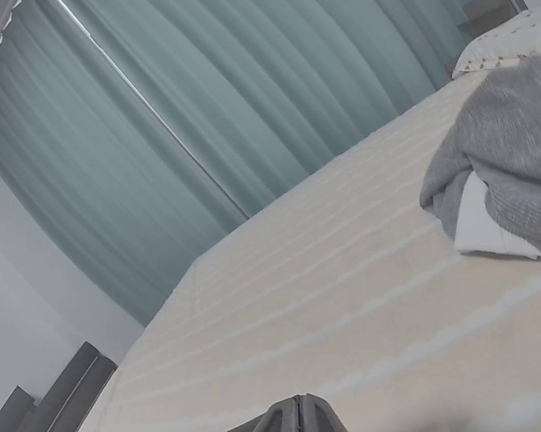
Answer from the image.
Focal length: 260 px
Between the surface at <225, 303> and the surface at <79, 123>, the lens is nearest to the surface at <225, 303>.
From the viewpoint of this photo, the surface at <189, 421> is 29 centimeters away.
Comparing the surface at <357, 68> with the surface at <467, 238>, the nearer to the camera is the surface at <467, 238>.
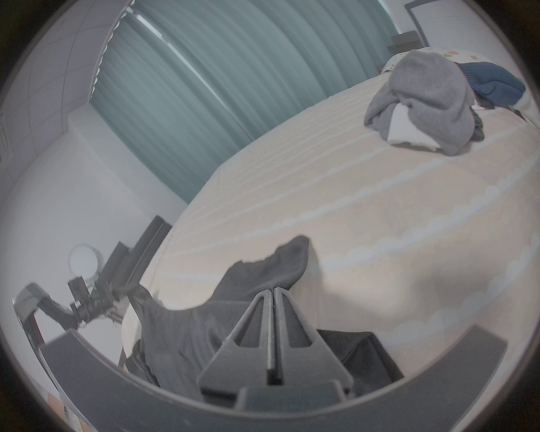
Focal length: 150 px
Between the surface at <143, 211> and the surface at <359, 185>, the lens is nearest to the surface at <359, 185>.
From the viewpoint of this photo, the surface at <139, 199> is 164 centimeters away.
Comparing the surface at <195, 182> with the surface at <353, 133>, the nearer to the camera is the surface at <353, 133>.
